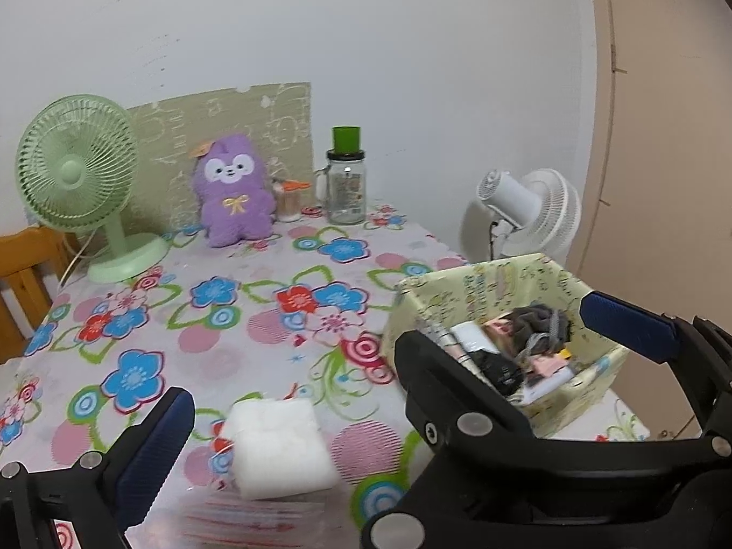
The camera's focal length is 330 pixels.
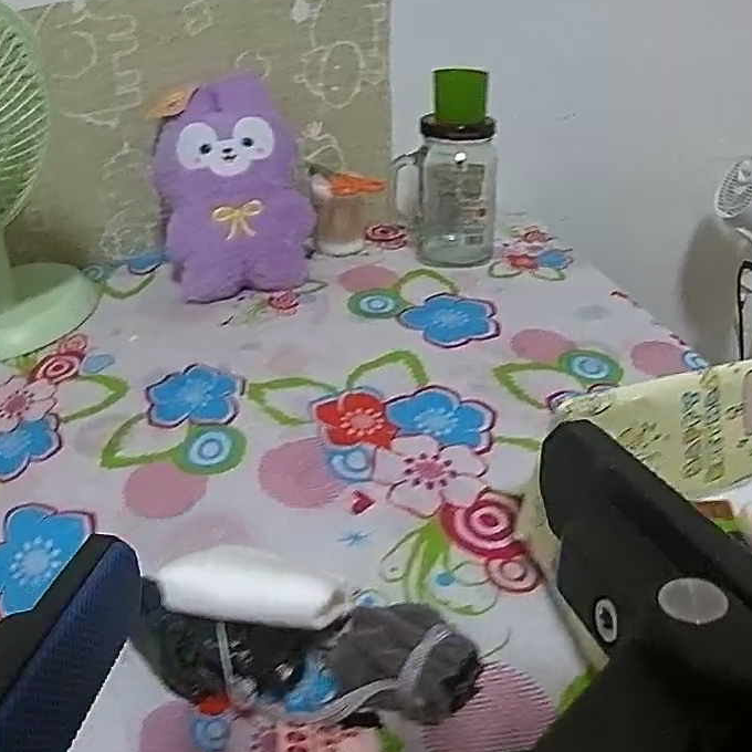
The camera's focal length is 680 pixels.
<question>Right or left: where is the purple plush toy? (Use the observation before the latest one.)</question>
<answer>Left.</answer>
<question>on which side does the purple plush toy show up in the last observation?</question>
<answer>Left.</answer>
